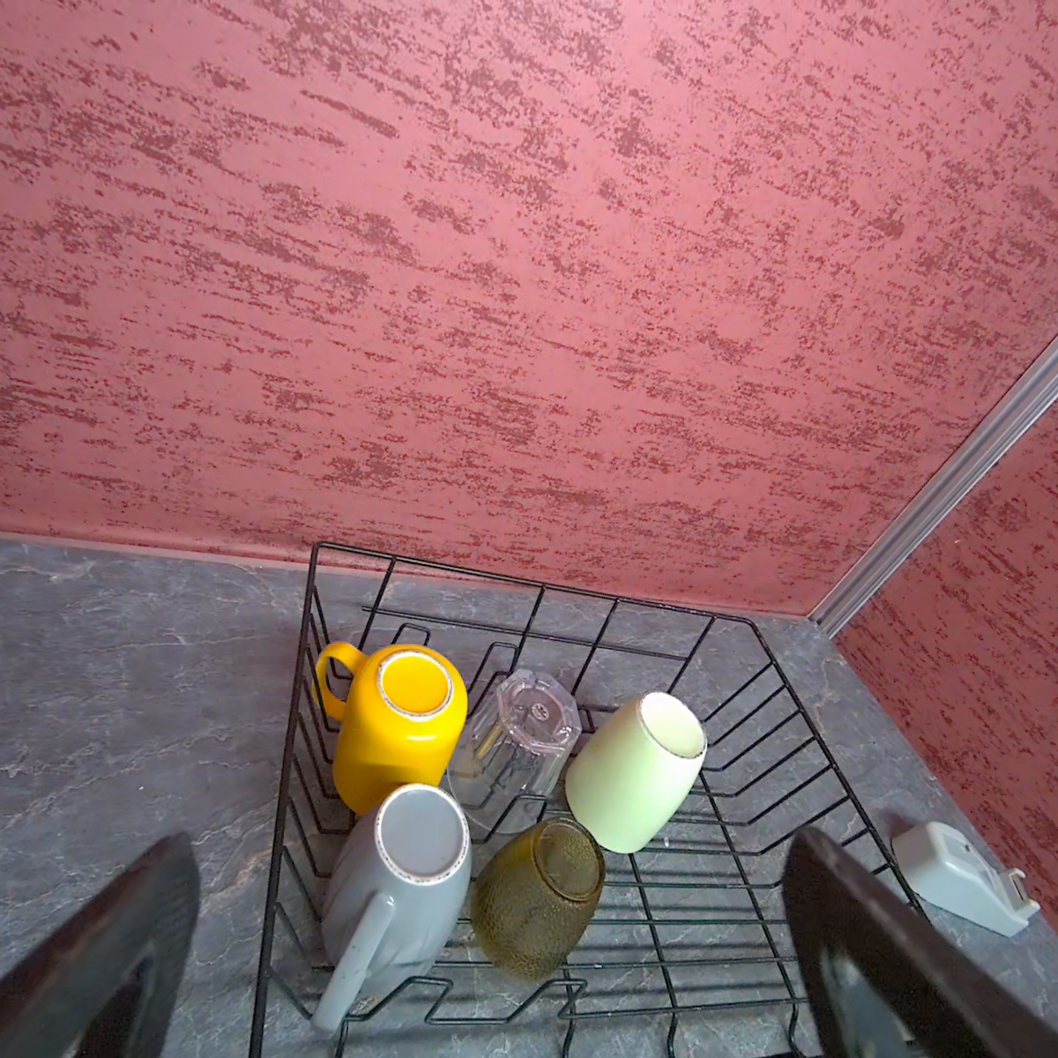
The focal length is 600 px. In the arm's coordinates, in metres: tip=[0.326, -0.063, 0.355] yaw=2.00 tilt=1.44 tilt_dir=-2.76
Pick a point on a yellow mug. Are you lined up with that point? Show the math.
Yellow mug: pixel (404, 711)
Where the gripper would land, going straight down: below the picture
Offset right in the picture ≈ 0.021 m
Offset up in the picture ≈ 0.198 m
Picture right, in the arm's axes = (cos(yaw), sin(yaw)) = (cos(2.00), sin(2.00)) = (-0.416, 0.909)
Picture up, in the arm's axes = (-sin(yaw), cos(yaw)) = (-0.909, -0.416)
Move = offset right × picture right + offset up × picture up = 0.021 × (-0.416, 0.909) + 0.198 × (-0.909, -0.416) = (-0.189, -0.063) m
Target = tip + move = (0.326, -0.063) + (-0.189, -0.063) = (0.137, -0.126) m
Distance to move = √((-0.189)² + (-0.063)²) = 0.199 m
Lined up (within 0.02 m)? 0.199 ≥ 0.02, so no
